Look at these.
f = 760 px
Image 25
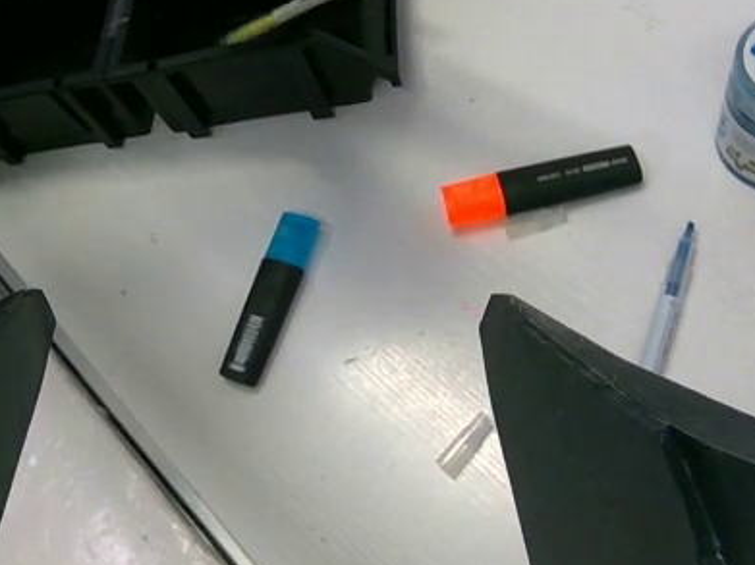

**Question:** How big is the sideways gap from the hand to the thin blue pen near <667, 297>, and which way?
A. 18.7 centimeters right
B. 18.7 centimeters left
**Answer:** A

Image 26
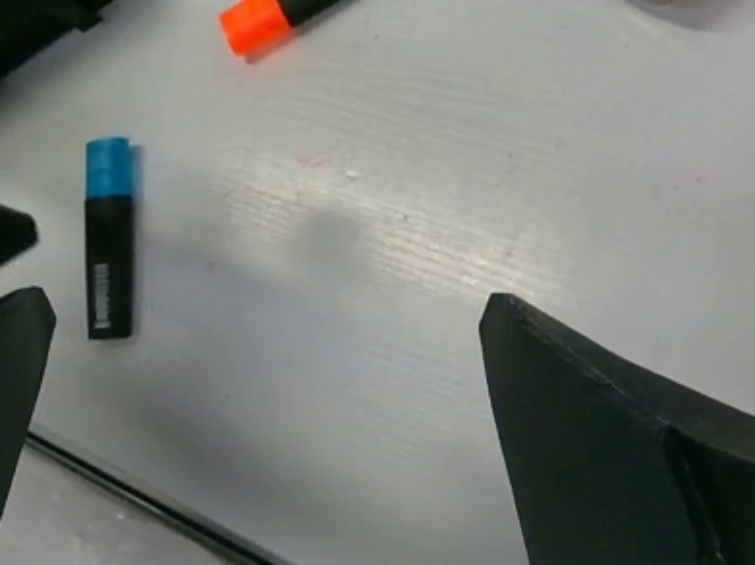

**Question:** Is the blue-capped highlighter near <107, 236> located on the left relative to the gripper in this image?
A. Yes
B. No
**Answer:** A

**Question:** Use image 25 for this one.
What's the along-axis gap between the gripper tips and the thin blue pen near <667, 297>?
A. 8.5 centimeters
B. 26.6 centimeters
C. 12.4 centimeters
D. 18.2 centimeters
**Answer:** C

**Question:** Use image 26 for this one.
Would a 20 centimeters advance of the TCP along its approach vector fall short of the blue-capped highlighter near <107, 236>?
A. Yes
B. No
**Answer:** B

